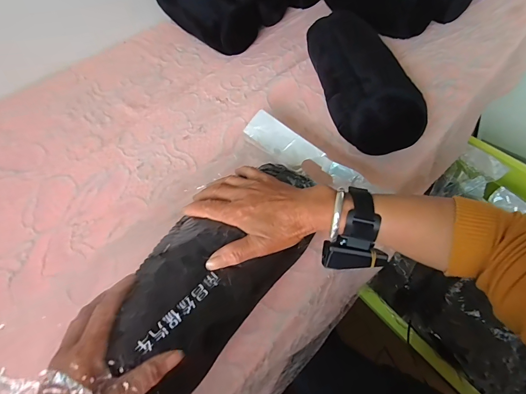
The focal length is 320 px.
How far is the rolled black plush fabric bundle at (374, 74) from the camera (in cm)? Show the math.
Edge pixels: (315, 21), (408, 147)
Real span: about 28.1 cm
Apparent span = sqrt((408 - 315)^2 + (147 - 21)^2) = 157 px
Distance = focal length * real span / apparent span = 320 * 28.1 / 157 = 57.3 cm
